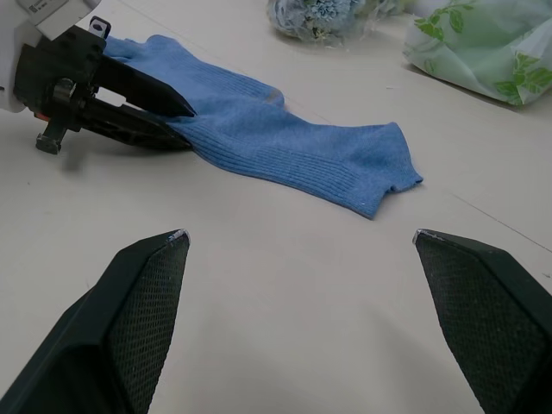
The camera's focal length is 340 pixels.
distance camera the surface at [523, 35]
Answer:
~327 mm.
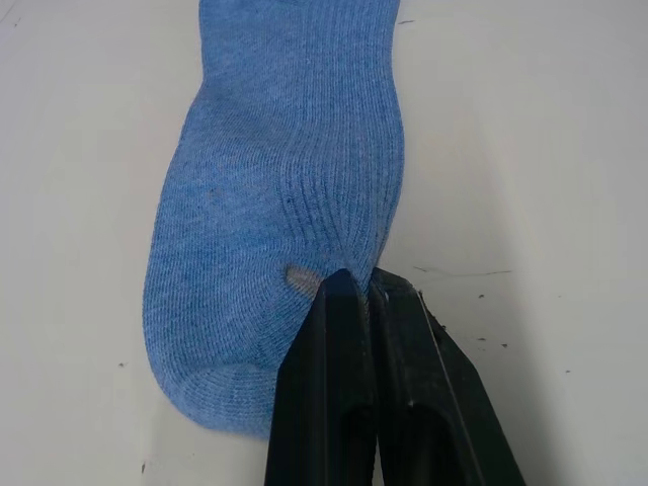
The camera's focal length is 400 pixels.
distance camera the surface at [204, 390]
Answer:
~91 mm.
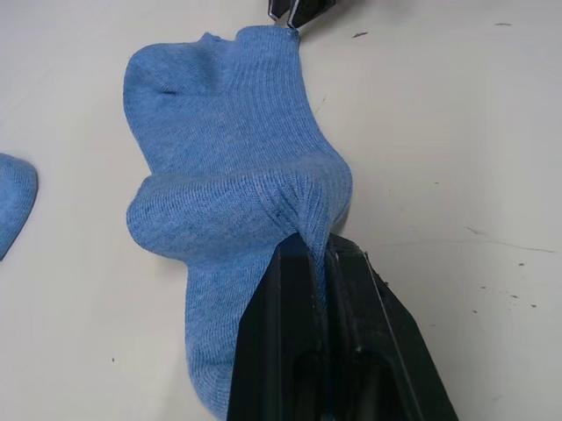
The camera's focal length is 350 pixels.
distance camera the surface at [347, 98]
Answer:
~151 mm.
